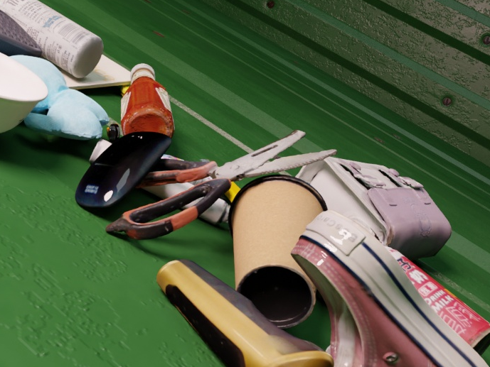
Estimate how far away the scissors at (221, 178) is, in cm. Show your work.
Opposite edges: (106, 229), (305, 133)
Actual span across the line of sight: about 19.7 cm
Span in pixels = sqrt((305 - 106)^2 + (229 - 133)^2) = 221 px
Focal length: about 650 px
Depth = focal length * actual span / span in pixels = 650 * 19.7 / 221 = 57.9 cm
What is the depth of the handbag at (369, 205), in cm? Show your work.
Opposite edges: (310, 163), (443, 246)
Actual span across the line of sight: about 19.4 cm
Span in pixels = sqrt((443 - 310)^2 + (246 - 163)^2) = 157 px
Depth = focal length * actual span / span in pixels = 650 * 19.4 / 157 = 80.3 cm
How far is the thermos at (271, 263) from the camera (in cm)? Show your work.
Opposite edges: (289, 175), (274, 324)
Actual span across the line of sight: about 12.8 cm
Span in pixels = sqrt((289 - 274)^2 + (324 - 175)^2) = 150 px
Depth = focal length * actual span / span in pixels = 650 * 12.8 / 150 = 55.5 cm
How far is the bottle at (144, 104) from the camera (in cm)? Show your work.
Opposite edges: (145, 63), (145, 132)
Actual span across the line of sight: about 8.5 cm
Span in pixels = 132 - 63 = 69 px
Depth = focal length * actual span / span in pixels = 650 * 8.5 / 69 = 80.1 cm
